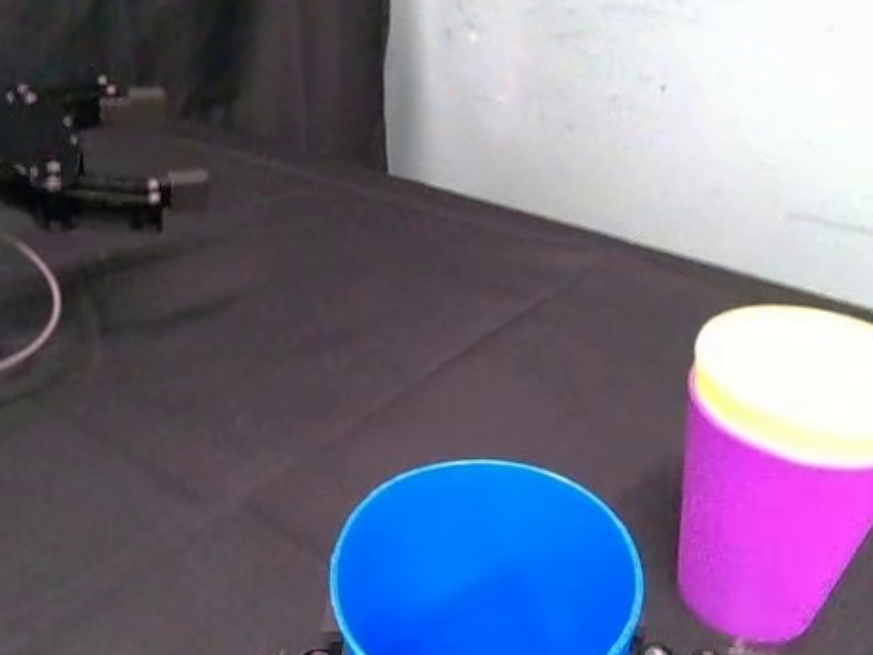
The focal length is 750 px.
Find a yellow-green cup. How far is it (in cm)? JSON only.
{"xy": [818, 378], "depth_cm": 20.0}
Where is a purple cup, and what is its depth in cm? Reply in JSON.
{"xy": [775, 532], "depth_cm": 20.5}
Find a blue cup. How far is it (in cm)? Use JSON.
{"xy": [484, 600], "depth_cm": 18.2}
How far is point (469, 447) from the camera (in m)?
0.326
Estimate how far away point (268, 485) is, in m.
0.306
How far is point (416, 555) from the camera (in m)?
0.175
